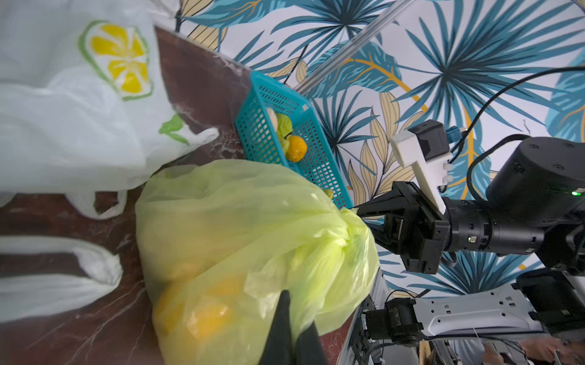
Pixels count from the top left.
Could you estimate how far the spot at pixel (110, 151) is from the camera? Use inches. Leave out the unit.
6
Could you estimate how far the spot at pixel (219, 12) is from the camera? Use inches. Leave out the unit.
18
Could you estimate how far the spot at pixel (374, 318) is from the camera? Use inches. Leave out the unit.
21
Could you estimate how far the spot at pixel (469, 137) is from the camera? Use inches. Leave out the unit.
25
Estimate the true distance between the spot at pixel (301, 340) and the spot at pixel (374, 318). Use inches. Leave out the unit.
23
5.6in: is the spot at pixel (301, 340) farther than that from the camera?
no
